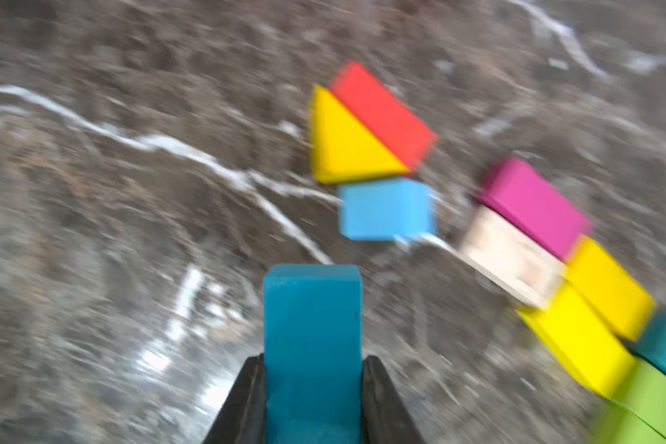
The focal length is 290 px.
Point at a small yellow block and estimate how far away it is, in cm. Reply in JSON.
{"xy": [622, 303], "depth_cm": 17.7}
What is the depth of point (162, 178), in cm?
15.6
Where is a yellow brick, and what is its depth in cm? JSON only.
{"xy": [350, 156], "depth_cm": 14.0}
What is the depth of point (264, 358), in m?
0.086
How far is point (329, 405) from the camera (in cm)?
8.3
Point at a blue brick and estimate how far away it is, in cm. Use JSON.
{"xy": [312, 296], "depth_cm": 8.2}
